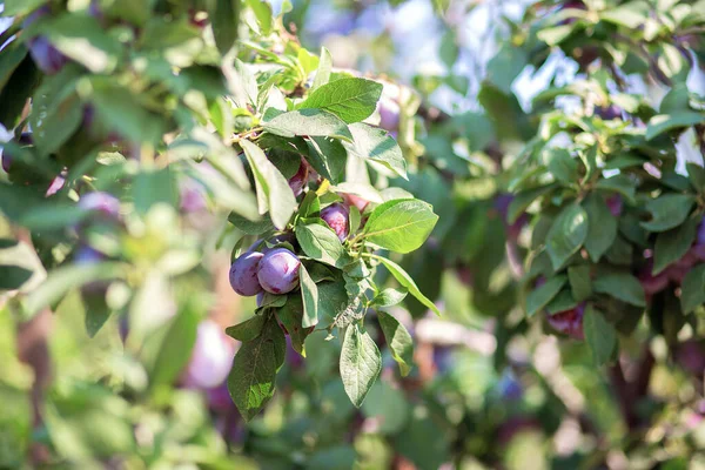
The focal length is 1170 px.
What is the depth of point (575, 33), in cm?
123.0
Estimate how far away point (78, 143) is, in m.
0.753
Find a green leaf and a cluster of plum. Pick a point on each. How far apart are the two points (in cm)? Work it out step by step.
Green leaf: pixel (256, 370), depth ~ 87.5 cm
Cluster of plum: pixel (280, 259), depth ~ 82.9 cm
Offset in the image plane ~ 8.7 cm
Depth offset = 87.5 - 82.9 = 4.6 cm
Straight-line distance = sqrt(offset in the image plane**2 + depth offset**2) = sqrt(8.7**2 + 4.6**2) = 9.8 cm
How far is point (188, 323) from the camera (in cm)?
69.3
